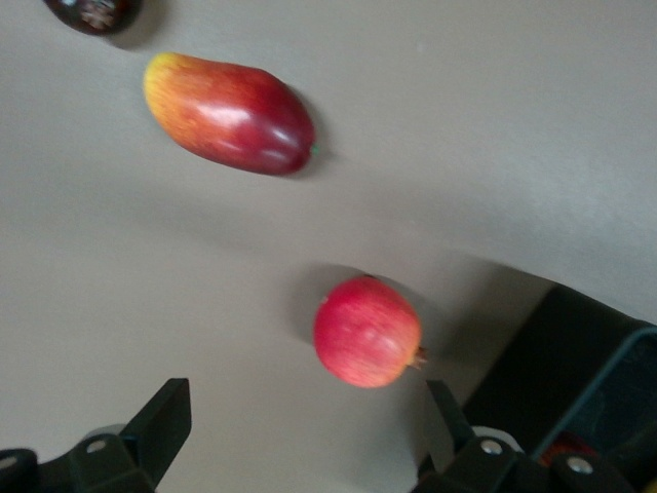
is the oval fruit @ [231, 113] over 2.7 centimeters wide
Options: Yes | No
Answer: Yes
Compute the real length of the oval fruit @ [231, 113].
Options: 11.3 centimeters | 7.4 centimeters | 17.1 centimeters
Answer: 11.3 centimeters
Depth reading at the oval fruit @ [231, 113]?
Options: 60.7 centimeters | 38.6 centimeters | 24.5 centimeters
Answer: 24.5 centimeters
